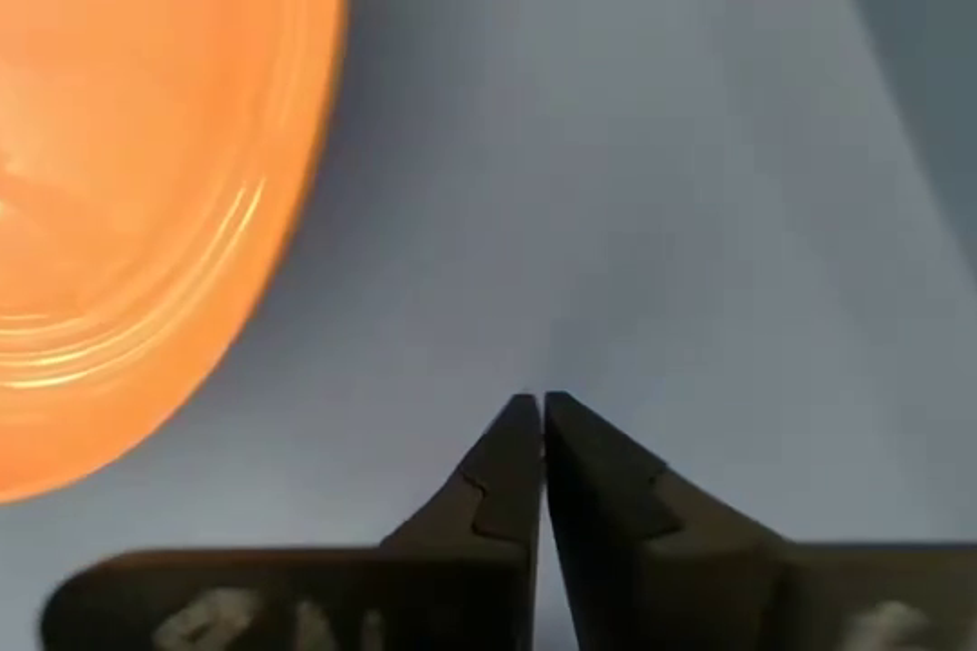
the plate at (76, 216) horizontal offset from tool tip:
left 0.110 m
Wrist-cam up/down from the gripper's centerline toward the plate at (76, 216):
up
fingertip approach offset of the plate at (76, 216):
0.044 m
